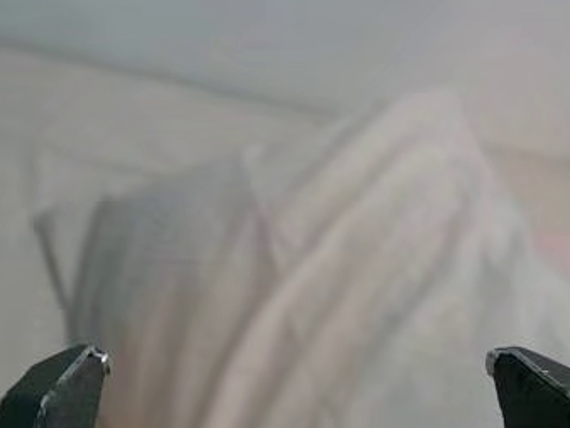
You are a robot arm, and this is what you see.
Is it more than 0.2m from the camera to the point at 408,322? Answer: Yep
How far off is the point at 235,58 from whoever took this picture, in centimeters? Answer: Around 100.0cm
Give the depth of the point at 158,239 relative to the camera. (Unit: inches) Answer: Around 21.5in
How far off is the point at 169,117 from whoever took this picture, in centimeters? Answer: Around 90.1cm
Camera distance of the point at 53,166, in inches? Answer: Around 30.6in
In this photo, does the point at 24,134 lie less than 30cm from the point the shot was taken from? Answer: Nope
